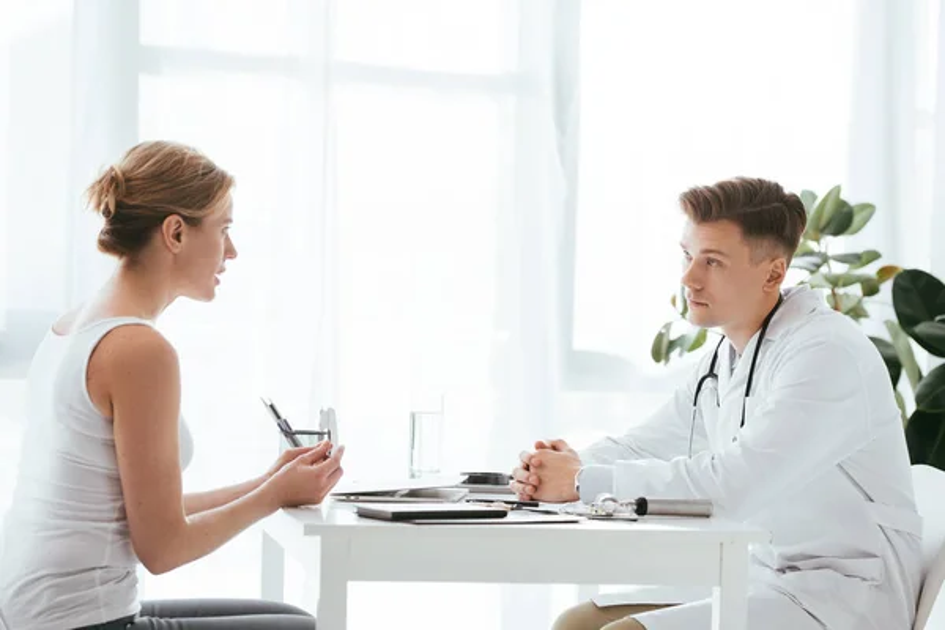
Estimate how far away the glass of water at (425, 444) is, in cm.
460.7
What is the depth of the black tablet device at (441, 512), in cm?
390.6
